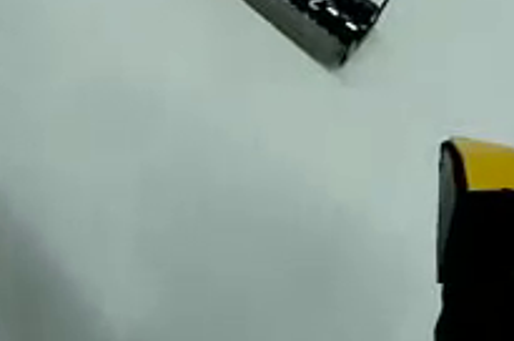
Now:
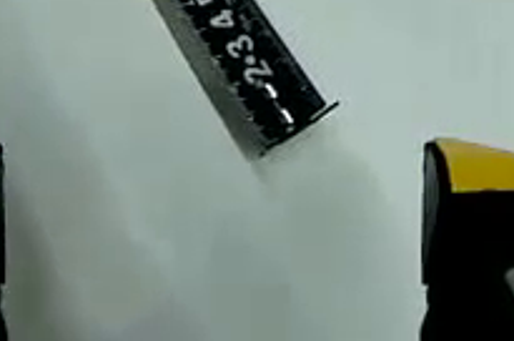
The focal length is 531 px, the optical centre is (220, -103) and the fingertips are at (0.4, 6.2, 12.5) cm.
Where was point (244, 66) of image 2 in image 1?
out of view
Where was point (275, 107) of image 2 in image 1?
[341, 22]
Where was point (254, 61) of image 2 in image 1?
out of view
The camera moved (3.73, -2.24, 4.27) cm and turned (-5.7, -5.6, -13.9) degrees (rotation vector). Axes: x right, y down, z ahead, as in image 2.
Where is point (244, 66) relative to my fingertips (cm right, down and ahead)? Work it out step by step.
Match in image 1: out of view, so can't triangulate
Estimated depth: about 15.3 cm
Right of the camera: about 0.7 cm
Down from the camera: about 5.1 cm
Offset = (right, down, depth) - fingertips = (0.7, 5.1, 15.3) - (0.4, 6.2, 12.5) = (0.3, -1.1, 2.8) cm
Would the fingertips close on that exact spot? no
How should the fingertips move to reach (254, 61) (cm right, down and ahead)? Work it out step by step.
Match in image 1: out of view, so can't triangulate
Estimated depth: about 15.3 cm
Right of the camera: about 1.0 cm
Down from the camera: about 4.9 cm
Offset = (right, down, depth) - fingertips = (1.0, 4.9, 15.3) - (0.4, 6.2, 12.5) = (0.6, -1.3, 2.8) cm
Would the fingertips close on that exact spot? no
